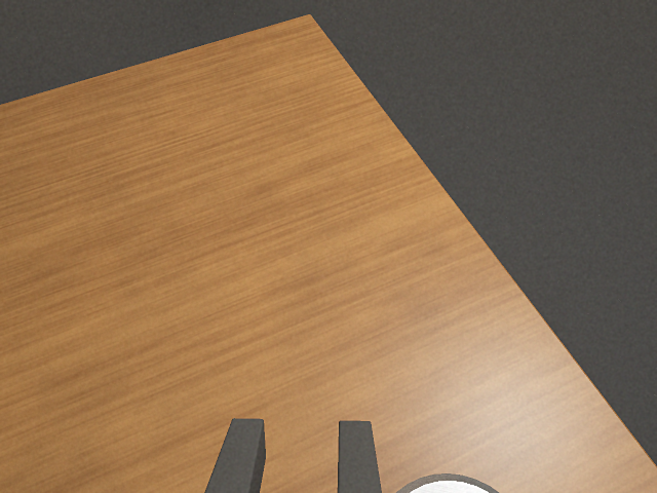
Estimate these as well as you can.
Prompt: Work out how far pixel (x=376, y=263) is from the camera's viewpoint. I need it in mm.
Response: ~446mm.

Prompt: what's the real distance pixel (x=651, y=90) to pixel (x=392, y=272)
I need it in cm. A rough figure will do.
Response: ~171cm.

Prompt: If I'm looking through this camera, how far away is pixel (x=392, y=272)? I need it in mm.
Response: ~441mm.

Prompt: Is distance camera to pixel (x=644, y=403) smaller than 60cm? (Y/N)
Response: N.

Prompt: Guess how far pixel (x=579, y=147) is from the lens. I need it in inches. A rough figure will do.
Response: ~64in.

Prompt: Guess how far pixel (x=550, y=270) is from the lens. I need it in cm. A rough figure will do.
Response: ~139cm.

